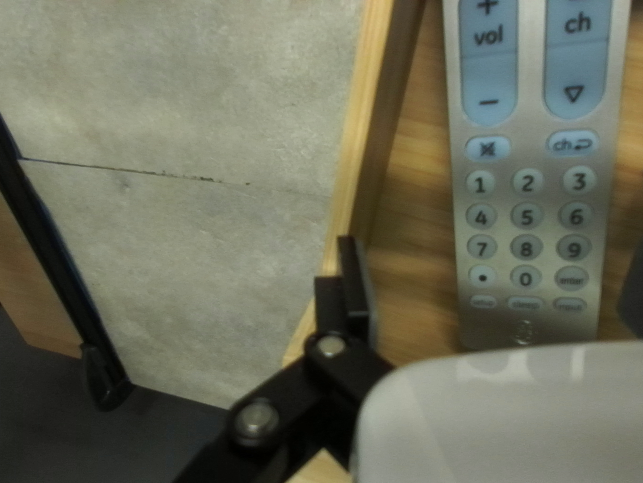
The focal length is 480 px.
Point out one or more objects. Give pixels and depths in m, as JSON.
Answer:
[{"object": "drawer", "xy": [362, 171], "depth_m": 0.139}, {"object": "remote", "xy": [527, 269], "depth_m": 0.175}]

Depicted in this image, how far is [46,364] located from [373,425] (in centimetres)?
75.1

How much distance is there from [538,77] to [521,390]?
103 millimetres

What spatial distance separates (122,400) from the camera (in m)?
0.594

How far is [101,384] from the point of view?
56.3 centimetres

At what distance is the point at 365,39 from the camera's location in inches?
4.48

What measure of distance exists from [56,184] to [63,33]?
144mm

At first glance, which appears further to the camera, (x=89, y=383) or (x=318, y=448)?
(x=89, y=383)

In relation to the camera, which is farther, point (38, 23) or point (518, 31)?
point (38, 23)

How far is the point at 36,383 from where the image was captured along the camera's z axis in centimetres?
66.9

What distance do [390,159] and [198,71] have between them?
0.167 meters

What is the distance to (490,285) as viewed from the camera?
0.184 m

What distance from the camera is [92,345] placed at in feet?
1.772

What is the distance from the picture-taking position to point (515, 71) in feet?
0.468

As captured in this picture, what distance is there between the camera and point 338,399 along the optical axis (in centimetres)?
9.8

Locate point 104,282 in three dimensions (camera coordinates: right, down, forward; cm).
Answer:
(-21.9, 4.2, 48.5)

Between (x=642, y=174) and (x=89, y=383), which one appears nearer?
(x=642, y=174)

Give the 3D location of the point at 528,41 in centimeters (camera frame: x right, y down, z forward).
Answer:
(6.0, -5.7, 13.8)
